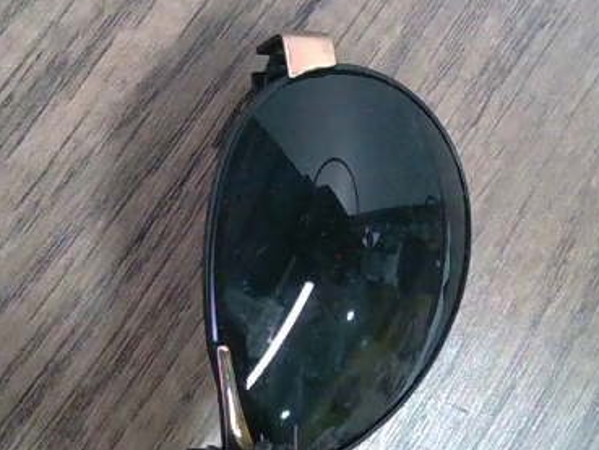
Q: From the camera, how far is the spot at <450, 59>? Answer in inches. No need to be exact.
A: 5 in.
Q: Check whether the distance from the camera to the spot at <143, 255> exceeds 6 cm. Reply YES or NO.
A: YES.
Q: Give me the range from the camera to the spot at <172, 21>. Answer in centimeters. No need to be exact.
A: 11 cm.
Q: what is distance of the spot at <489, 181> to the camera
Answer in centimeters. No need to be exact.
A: 13 cm.
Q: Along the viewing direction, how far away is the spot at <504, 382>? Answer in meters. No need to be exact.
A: 0.13 m.
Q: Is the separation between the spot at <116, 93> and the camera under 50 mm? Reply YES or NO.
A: NO.
